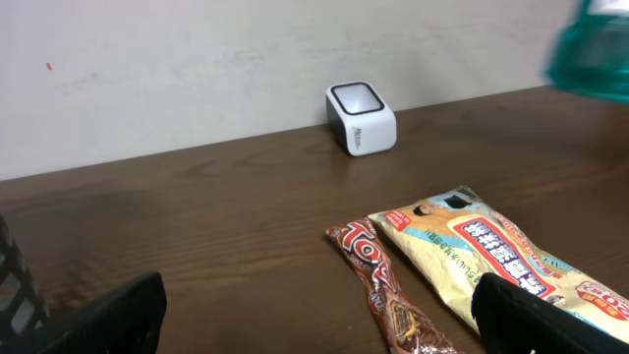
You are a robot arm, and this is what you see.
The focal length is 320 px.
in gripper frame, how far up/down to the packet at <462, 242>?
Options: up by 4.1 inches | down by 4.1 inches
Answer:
down by 4.1 inches
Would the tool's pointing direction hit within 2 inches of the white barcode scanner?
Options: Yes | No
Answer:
No
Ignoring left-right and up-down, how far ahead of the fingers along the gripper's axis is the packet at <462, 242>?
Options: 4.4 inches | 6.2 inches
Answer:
6.2 inches
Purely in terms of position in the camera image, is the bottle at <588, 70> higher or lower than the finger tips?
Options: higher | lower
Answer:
higher
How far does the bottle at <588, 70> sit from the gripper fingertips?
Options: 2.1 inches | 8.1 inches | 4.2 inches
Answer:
8.1 inches
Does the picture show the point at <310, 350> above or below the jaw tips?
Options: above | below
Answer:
below
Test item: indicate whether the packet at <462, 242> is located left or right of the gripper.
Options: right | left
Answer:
right
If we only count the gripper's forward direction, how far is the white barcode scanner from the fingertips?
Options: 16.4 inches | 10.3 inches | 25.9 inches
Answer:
16.4 inches
